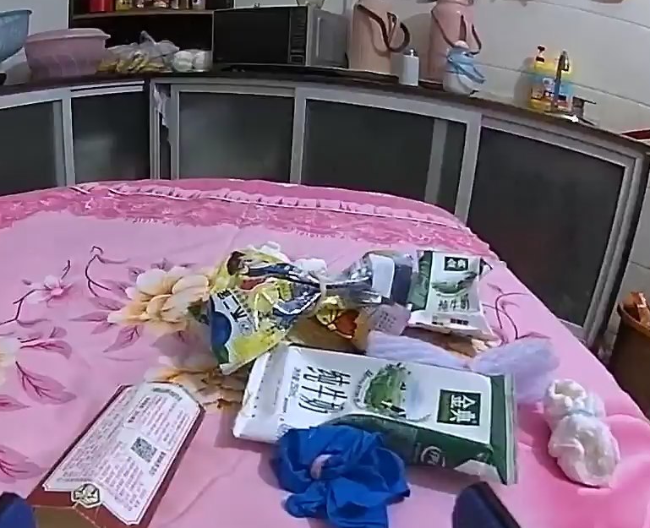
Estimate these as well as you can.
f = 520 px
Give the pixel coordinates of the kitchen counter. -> (160, 88)
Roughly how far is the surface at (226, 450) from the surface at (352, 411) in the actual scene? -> 0.078 m.
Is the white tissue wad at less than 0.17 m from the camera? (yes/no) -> No.
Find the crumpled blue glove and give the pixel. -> (341, 481)
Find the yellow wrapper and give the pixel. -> (253, 316)
